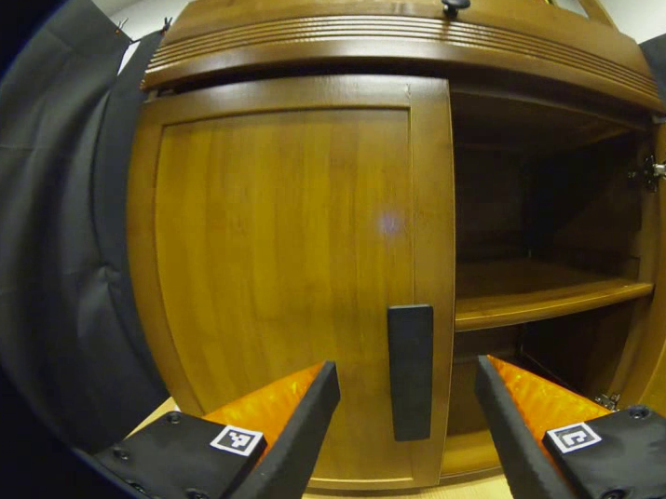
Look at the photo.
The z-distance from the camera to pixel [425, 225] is 20.9 cm.
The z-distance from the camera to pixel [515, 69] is 15.9 cm.
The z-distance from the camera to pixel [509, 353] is 58.0 cm.
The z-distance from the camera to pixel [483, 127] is 29.7 cm.
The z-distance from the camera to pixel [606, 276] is 26.7 cm.
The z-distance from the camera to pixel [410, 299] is 21.6 cm.
